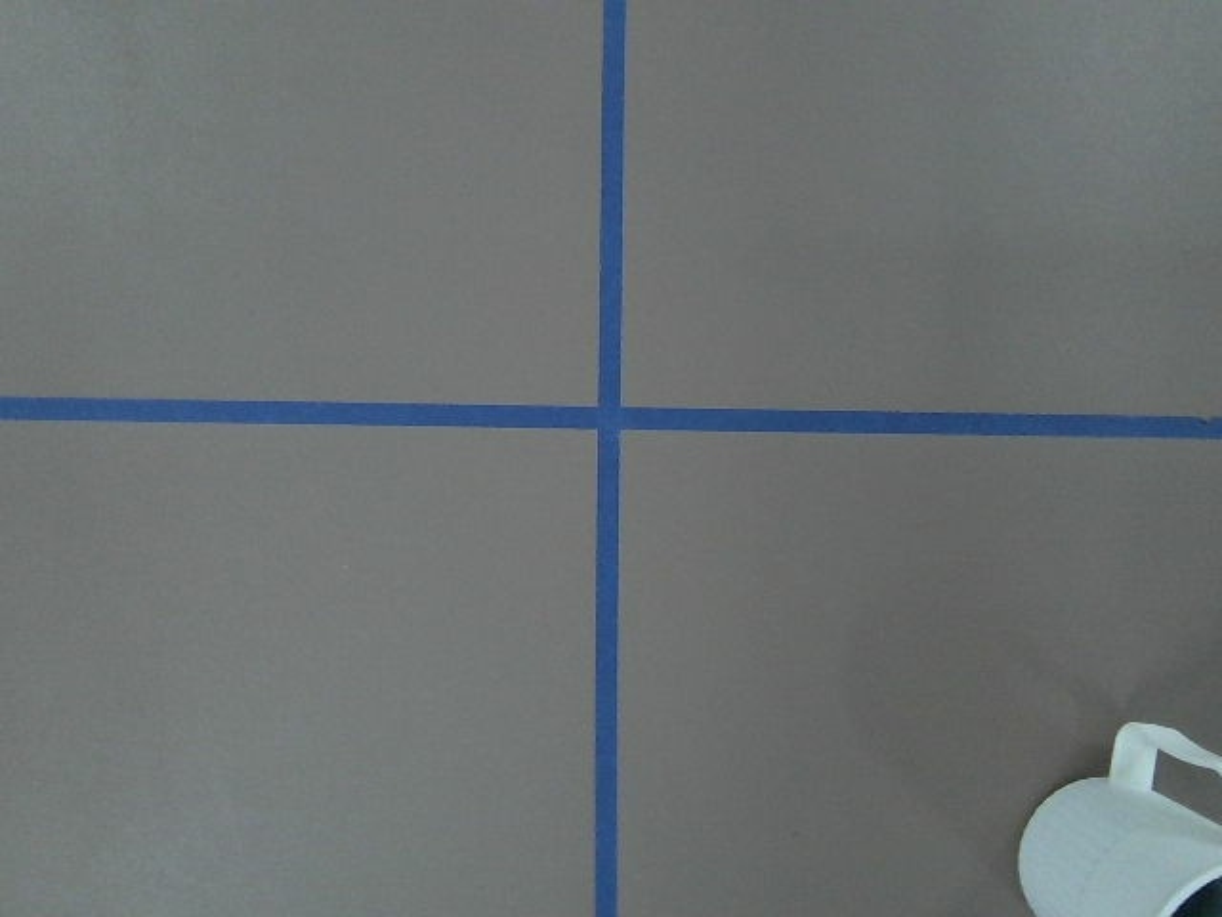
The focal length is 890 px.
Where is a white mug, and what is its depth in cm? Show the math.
Position in the image: (1110, 849)
Edges: (1032, 819), (1205, 819)
Span in pixels = 1205 - 1032 = 173 px
True span ~ 6.9 cm
Distance from the camera = focal length * true span / span in pixels = 890 * 6.9 / 173 = 35.5 cm
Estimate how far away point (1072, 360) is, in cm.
39.4
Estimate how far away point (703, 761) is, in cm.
39.1
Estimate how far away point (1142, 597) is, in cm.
39.3
